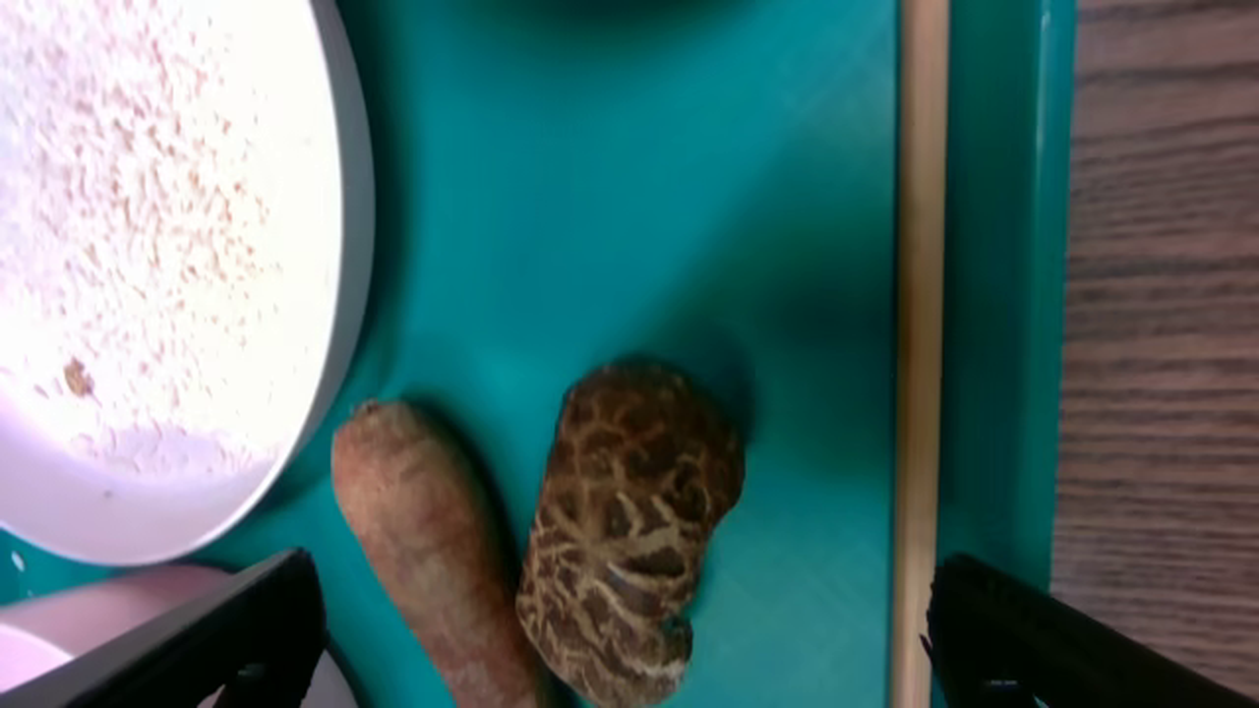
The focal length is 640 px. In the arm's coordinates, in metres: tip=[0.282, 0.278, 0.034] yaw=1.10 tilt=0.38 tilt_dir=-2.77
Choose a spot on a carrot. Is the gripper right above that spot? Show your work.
Carrot: pixel (408, 490)
Going straight down, the gripper lands at: (642, 550)
Error right in the picture ≈ -0.048 m
Error up in the picture ≈ 0.004 m
Picture right, in the arm's axes = (cos(yaw), sin(yaw)) = (cos(1.10), sin(1.10)) = (0.454, 0.891)
Picture up, in the arm's axes = (-sin(yaw), cos(yaw)) = (-0.891, 0.454)
Move = error right × picture right + error up × picture up = -0.048 × (0.454, 0.891) + 0.004 × (-0.891, 0.454) = (-0.025, -0.041) m
Target = tip + move = (0.282, 0.278) + (-0.025, -0.041) = (0.257, 0.237) m
Distance to move = √((-0.025)² + (-0.041)²) = 0.048 m
Lined up (within 0.02 m)? 0.048 ≥ 0.02, so no
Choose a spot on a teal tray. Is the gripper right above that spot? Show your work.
Teal tray: pixel (636, 150)
Going straight down, the gripper lands at: (642, 550)
Error right in the picture ≈ -0.010 m
Error up in the picture ≈ 0.068 m
Picture right, in the arm's axes = (cos(yaw), sin(yaw)) = (cos(1.10), sin(1.10)) = (0.454, 0.891)
Picture up, in the arm's axes = (-sin(yaw), cos(yaw)) = (-0.891, 0.454)
Move = error right × picture right + error up × picture up = -0.010 × (0.454, 0.891) + 0.068 × (-0.891, 0.454) = (-0.065, 0.022) m
Target = tip + move = (0.282, 0.278) + (-0.065, 0.022) = (0.217, 0.300) m
Distance to move = √((-0.065)² + 0.022²) = 0.069 m
Lined up (within 0.02 m)? 0.069 ≥ 0.02, so no
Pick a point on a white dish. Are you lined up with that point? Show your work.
White dish: pixel (99, 518)
Going straight down, the gripper lands at: (642, 550)
Error right in the picture ≈ -0.155 m
Error up in the picture ≈ -0.023 m (measured in the arm's xy plane; from this camera angle, the point appears above the landing spot)
Picture right, in the arm's axes = (cos(yaw), sin(yaw)) = (cos(1.10), sin(1.10)) = (0.454, 0.891)
Picture up, in the arm's axes = (-sin(yaw), cos(yaw)) = (-0.891, 0.454)
Move = error right × picture right + error up × picture up = -0.155 × (0.454, 0.891) + (-0.023) × (-0.891, 0.454) = (-0.050, -0.149) m
Target = tip + move = (0.282, 0.278) + (-0.050, -0.149) = (0.232, 0.129) m
Distance to move = √((-0.050)² + (-0.149)²) = 0.157 m
Lined up (within 0.02 m)? 0.157 ≥ 0.02, so no
